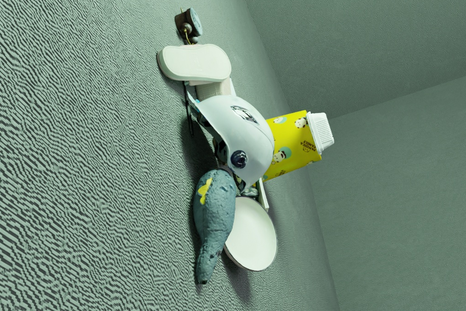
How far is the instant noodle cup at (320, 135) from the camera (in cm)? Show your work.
Opposite edges: (307, 112), (321, 154)
Actual size ≈ 14.4 cm
Apparent size = √((321 − 307)² + (154 − 112)²) = 44 px
Focal length ≈ 420 px
Distance = focal length × actual size ÷ apparent size = 420 × 14.4 ÷ 44 = 137.5 cm
